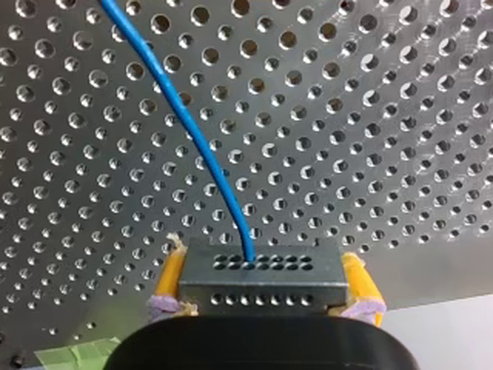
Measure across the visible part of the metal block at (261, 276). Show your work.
Real size ≈ 3.9 cm
Opposite edges: (182, 276), (344, 276)
Size in pixels = 344 - 182 = 162 px
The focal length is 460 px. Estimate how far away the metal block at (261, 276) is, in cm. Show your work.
Depth = focal length × real size / size in pixels = 460 × 3.9 / 162 = 11.1 cm
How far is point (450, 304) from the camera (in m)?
0.381
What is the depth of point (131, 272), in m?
0.323
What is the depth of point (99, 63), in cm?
23.8
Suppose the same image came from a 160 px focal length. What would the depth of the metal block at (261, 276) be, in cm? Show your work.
Depth = focal length × real size / size in pixels = 160 × 3.9 / 162 = 3.9 cm
